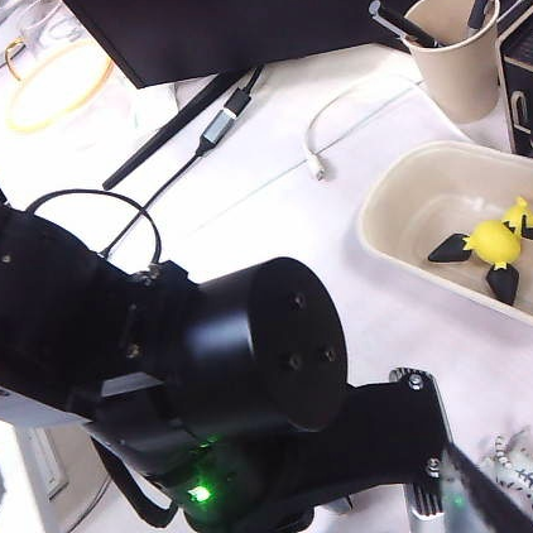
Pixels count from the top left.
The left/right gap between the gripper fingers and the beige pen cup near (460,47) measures 13.9 cm to the right.
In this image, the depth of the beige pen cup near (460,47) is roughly 43.0 cm.
